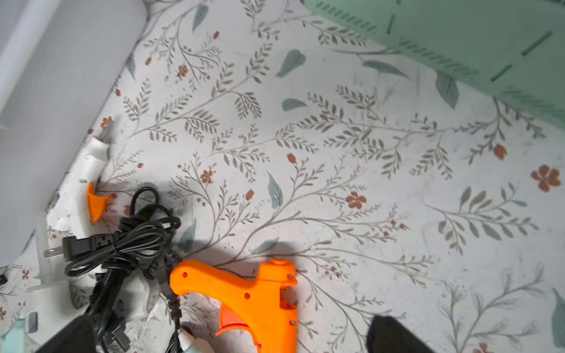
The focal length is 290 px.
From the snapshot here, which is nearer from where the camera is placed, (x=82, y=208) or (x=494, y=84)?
(x=494, y=84)

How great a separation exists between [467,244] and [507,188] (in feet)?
0.159

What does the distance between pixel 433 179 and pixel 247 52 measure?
7.90 inches

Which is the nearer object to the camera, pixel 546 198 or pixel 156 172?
pixel 546 198

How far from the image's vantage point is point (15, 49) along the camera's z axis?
0.630 feet

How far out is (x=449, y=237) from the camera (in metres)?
0.246

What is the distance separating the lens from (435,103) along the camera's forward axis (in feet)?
0.848

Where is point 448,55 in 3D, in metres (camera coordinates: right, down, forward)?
(0.122, -0.086, 0.236)

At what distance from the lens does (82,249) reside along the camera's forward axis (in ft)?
0.711

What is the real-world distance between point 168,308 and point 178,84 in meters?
0.219

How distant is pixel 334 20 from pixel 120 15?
21.8 cm

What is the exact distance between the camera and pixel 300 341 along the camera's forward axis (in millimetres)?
254

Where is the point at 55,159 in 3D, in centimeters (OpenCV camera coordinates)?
(-25.1, -1.7, 27.9)

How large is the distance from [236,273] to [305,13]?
24.5 centimetres

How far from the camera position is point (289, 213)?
266 millimetres

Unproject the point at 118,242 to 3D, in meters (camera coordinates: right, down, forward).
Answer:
(-0.142, 0.053, 0.228)

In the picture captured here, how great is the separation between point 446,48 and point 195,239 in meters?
0.257

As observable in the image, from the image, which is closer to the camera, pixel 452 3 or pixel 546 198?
pixel 452 3

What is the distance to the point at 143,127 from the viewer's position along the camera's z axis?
300mm

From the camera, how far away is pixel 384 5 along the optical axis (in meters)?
0.225

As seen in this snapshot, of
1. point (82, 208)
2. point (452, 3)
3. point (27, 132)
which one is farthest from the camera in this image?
point (82, 208)

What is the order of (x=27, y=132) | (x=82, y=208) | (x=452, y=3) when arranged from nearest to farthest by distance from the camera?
(x=452, y=3)
(x=27, y=132)
(x=82, y=208)

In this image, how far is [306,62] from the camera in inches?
11.00
